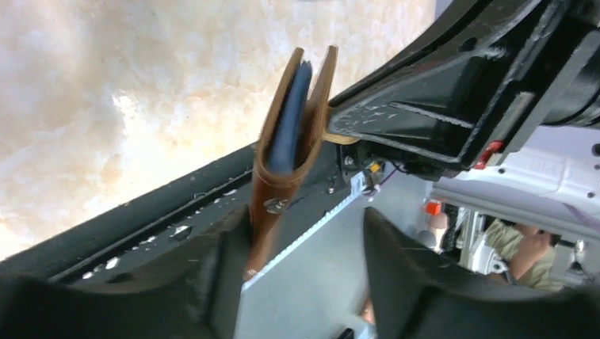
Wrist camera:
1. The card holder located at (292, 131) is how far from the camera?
129 mm
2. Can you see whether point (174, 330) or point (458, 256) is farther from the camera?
point (458, 256)
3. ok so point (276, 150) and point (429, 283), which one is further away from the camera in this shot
point (276, 150)
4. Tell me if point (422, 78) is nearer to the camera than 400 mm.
yes
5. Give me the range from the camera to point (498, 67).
169 mm
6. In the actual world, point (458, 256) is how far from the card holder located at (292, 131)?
1465 mm
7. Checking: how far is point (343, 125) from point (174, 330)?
141 mm
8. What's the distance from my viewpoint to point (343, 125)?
191 mm
